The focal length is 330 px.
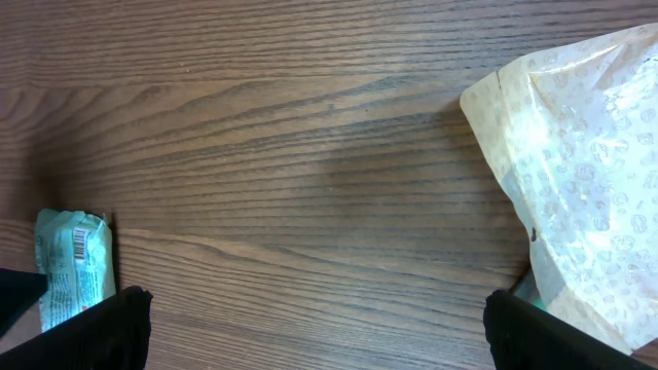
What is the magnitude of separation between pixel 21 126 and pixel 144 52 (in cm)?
15.5

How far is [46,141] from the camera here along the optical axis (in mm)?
296

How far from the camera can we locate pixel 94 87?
10.72 inches

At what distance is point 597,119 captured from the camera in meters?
0.143

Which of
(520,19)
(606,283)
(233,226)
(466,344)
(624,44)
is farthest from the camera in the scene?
(233,226)

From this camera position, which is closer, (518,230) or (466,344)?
(518,230)

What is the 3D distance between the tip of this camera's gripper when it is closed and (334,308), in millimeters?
160

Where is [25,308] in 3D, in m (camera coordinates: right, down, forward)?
(-0.237, 0.099, 0.260)

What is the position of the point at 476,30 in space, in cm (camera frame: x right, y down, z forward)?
(8.7, -8.9, 19.1)

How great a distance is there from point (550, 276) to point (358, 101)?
0.144 m

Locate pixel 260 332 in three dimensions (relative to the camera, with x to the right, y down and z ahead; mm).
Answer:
(-52, 119, 266)

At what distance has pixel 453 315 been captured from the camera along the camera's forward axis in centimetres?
22.1

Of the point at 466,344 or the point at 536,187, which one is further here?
the point at 466,344

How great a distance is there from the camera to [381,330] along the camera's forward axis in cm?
23.7

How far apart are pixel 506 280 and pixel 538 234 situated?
2.29 inches

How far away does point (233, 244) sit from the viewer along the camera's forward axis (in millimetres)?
259

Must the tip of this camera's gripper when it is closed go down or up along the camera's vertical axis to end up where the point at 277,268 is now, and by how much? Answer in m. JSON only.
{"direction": "down", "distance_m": 0.030}

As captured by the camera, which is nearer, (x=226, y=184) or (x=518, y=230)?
(x=518, y=230)

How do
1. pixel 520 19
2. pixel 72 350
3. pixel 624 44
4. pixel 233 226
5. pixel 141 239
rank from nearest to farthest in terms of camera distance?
pixel 72 350 → pixel 624 44 → pixel 520 19 → pixel 233 226 → pixel 141 239

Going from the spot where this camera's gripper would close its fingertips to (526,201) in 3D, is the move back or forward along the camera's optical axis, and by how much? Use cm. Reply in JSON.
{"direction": "forward", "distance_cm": 6.6}

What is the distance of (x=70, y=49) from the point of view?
0.273m

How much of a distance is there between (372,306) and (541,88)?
0.554 feet

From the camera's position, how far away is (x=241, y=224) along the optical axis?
25.5 centimetres

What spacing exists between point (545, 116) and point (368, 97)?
9.9cm

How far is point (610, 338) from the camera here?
16.4 centimetres

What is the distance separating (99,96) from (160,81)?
0.063 metres

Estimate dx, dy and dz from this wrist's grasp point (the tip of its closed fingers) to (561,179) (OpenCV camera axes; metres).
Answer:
(0.109, -0.037, 0.058)
